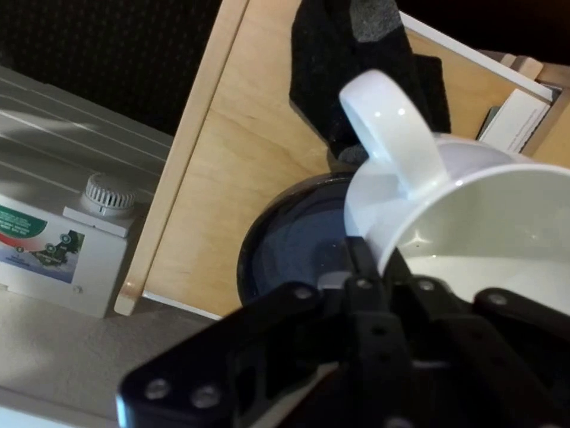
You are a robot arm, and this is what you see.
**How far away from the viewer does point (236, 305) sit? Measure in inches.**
18.5 inches

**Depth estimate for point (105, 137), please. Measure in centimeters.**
80.2 centimeters

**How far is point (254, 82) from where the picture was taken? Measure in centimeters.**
38.1 centimeters

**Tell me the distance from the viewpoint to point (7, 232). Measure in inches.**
21.3 inches

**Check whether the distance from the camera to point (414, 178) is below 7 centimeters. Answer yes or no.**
No

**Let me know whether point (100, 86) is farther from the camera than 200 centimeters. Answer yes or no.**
No

